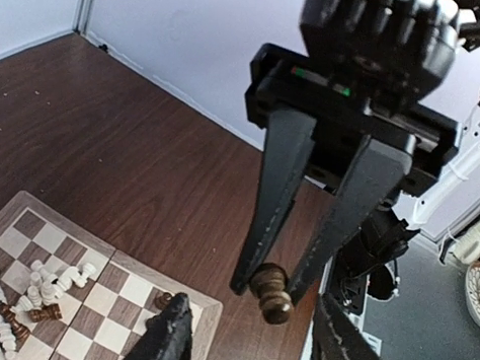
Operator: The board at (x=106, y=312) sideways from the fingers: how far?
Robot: 15.2 cm to the left
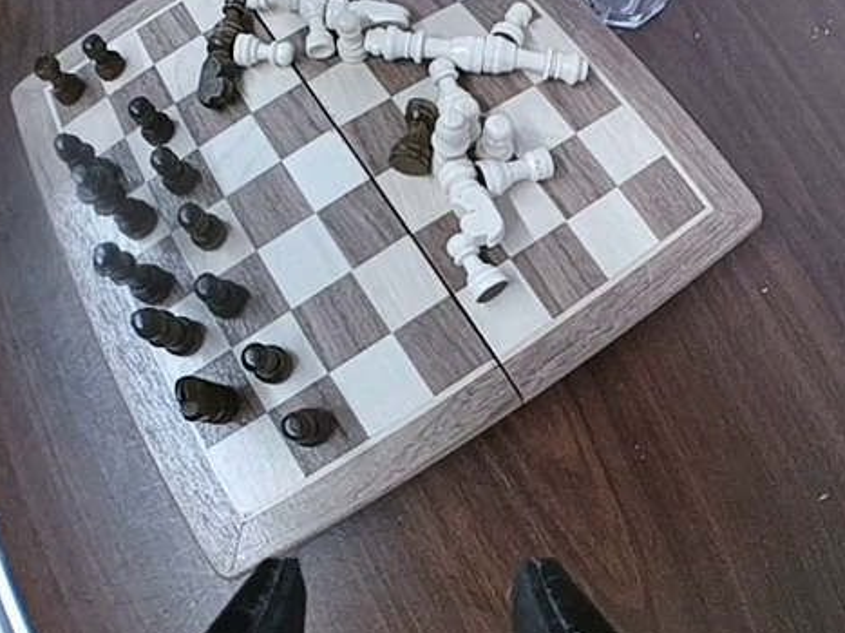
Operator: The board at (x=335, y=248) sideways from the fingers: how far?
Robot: 2.8 cm to the left
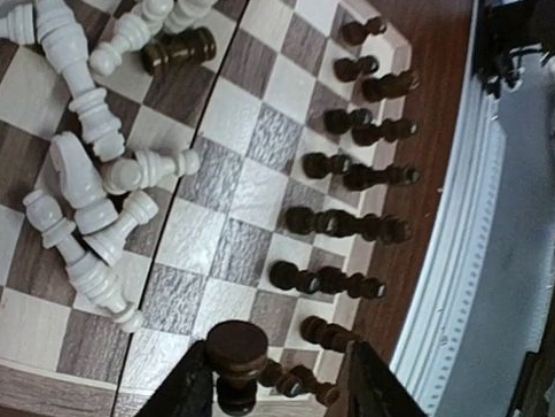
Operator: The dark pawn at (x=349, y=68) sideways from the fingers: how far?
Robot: 3.9 cm to the right
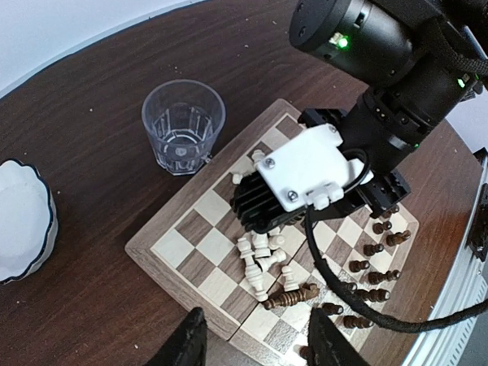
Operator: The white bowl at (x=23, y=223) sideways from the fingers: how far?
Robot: 27.5 cm to the left
